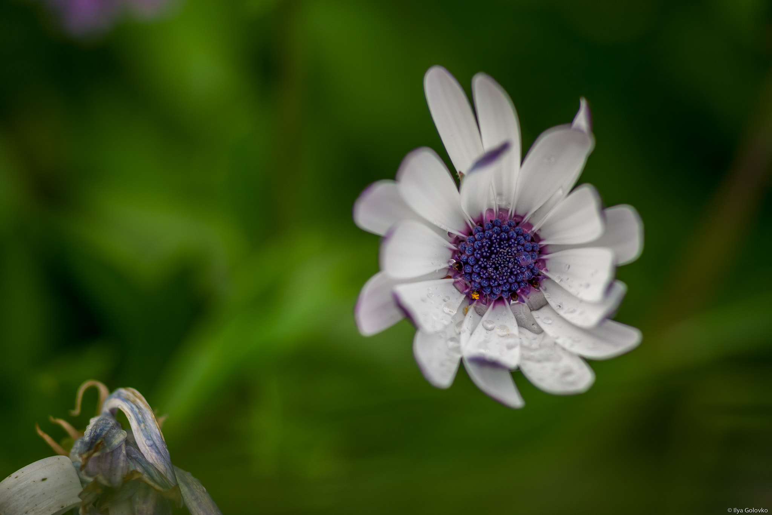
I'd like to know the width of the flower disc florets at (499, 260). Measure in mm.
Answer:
13
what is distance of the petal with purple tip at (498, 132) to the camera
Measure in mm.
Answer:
122
